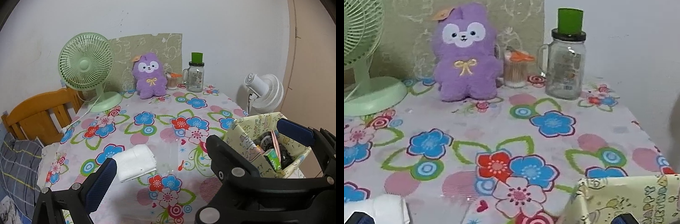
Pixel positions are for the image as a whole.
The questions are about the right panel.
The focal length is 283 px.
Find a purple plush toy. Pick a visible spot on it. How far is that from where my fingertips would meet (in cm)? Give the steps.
Where the fingertips would meet: at (493, 213), depth ≈ 12.9 cm
Purple plush toy: at (467, 53), depth ≈ 56.0 cm
Forward = object depth − fingertip depth = 56.0 − 12.9 = 43.1 cm
Right of the fingertips ≈ -5.1 cm
Down from the fingertips ≈ -20.4 cm
Straight-line distance = √(forward² + right² + down²) = √(43.1² + (-5.1)² + (-20.4)²) = 48.0 cm
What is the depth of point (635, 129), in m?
0.49
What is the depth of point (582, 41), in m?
0.53
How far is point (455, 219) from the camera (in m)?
0.33
